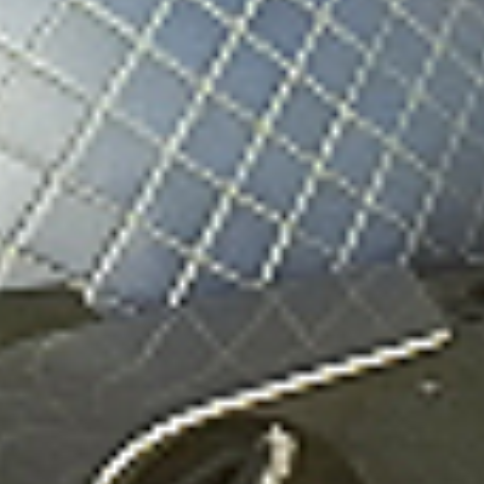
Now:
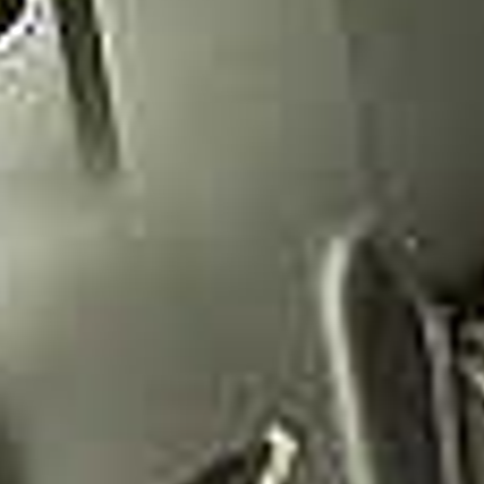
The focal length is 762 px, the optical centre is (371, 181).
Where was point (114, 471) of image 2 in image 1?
out of view
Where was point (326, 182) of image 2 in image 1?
out of view
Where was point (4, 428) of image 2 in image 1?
out of view
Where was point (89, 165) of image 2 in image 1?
out of view
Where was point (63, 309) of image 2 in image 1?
out of view
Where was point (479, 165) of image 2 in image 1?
out of view
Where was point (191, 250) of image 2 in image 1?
out of view
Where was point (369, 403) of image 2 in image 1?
out of view
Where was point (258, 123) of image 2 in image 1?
out of view
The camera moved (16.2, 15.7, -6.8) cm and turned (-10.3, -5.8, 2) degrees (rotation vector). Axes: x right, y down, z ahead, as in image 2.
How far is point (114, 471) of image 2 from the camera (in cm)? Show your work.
In image 1: out of view, so can't triangulate
Estimated depth ~ 32.8 cm
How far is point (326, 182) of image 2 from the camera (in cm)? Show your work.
In image 1: out of view, so can't triangulate
Estimated depth ~ 38.1 cm
